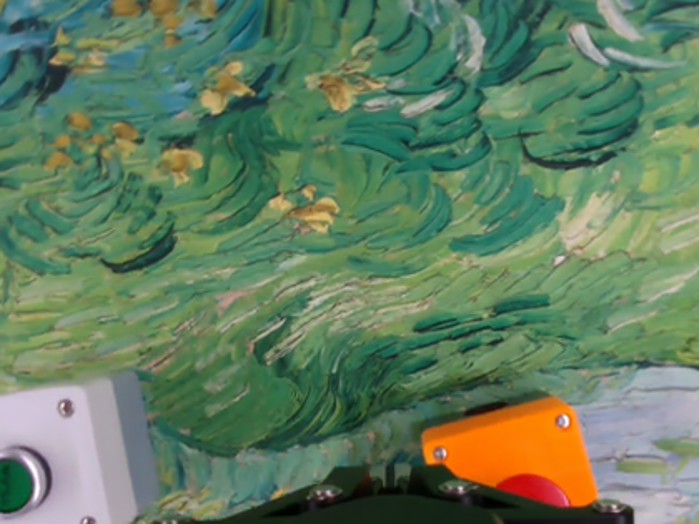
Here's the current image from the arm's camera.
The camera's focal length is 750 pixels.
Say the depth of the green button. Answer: about 33.5 cm
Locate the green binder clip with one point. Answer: no green binder clip in this image
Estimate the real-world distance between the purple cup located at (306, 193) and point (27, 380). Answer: no purple cup in this image
